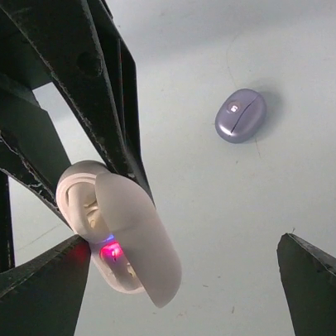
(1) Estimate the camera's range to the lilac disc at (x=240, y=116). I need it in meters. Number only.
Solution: 0.388
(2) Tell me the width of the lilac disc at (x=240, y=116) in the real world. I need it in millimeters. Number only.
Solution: 64
